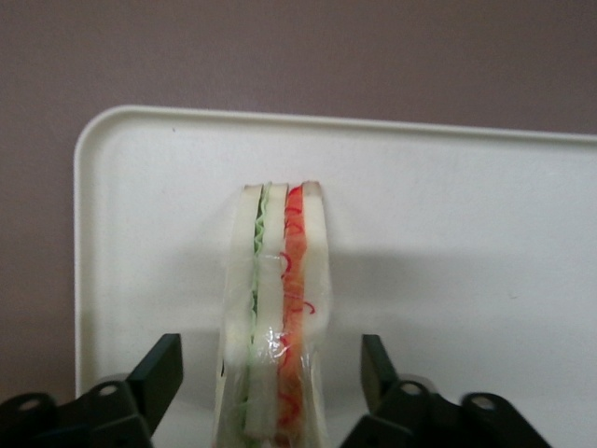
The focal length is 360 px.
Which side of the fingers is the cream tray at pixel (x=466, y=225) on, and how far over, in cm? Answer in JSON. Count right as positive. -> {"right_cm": 12.1}
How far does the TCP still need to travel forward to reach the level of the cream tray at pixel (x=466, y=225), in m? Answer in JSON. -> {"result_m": 0.080}
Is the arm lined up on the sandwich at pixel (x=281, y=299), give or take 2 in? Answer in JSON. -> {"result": true}
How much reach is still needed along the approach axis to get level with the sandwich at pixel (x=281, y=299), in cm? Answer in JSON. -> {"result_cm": 0.6}
